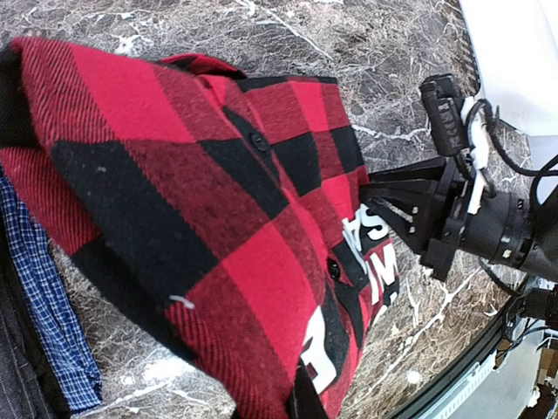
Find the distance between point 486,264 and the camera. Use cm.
37.7 cm

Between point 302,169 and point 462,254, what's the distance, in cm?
29.0 cm

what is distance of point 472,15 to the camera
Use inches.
13.2 in

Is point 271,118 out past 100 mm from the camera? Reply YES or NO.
YES

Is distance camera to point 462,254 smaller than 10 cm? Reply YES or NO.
NO

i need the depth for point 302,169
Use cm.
20.7 cm

